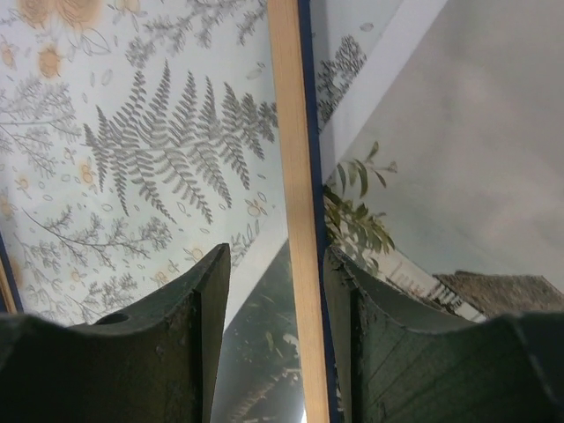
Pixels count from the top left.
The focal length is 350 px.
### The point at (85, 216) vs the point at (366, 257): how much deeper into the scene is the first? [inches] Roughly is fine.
3in, approximately.

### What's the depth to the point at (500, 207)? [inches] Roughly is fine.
The camera is 6in from the point at (500, 207).

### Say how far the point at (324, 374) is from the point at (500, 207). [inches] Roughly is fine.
~5in

